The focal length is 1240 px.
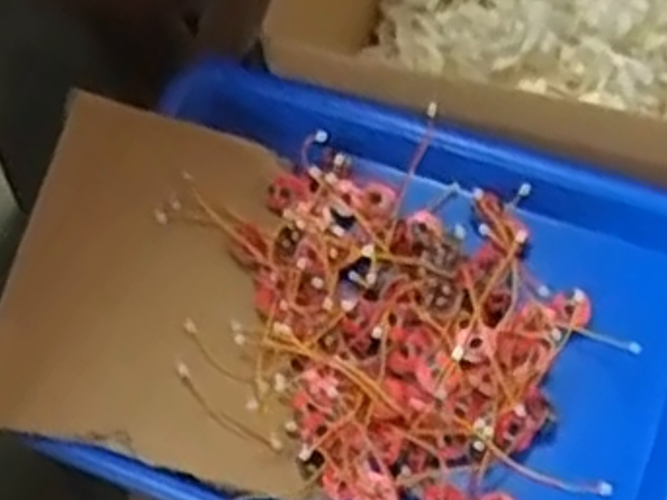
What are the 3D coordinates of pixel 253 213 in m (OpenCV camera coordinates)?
(-0.044, -0.020, 0.677)

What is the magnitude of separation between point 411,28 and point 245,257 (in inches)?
16.65

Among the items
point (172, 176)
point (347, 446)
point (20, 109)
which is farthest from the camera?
point (20, 109)

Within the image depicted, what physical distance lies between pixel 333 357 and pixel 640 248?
0.597 ft

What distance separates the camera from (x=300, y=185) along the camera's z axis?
684 mm

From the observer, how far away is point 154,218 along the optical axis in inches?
26.21

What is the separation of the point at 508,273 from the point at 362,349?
0.272 feet

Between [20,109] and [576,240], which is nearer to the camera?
[576,240]

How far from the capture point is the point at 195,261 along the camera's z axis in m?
0.661

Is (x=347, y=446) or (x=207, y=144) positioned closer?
(x=347, y=446)

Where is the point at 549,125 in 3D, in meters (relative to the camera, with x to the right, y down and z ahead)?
(0.117, -0.067, 0.678)

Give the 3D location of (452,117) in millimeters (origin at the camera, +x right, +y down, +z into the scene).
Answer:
(65, -73, 685)

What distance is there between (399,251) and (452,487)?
12.8cm

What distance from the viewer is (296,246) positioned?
2.136 feet

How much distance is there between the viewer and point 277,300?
65.1 cm

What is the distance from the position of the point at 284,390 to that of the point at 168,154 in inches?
5.87

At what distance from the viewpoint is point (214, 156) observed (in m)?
0.688

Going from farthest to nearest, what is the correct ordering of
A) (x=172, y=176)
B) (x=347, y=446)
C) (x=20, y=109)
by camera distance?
1. (x=20, y=109)
2. (x=172, y=176)
3. (x=347, y=446)

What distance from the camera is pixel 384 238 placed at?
664 millimetres

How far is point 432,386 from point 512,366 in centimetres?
4.3

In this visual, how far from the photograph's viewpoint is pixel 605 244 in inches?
27.02

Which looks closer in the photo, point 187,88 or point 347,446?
point 347,446

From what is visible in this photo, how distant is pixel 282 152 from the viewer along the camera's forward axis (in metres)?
0.707
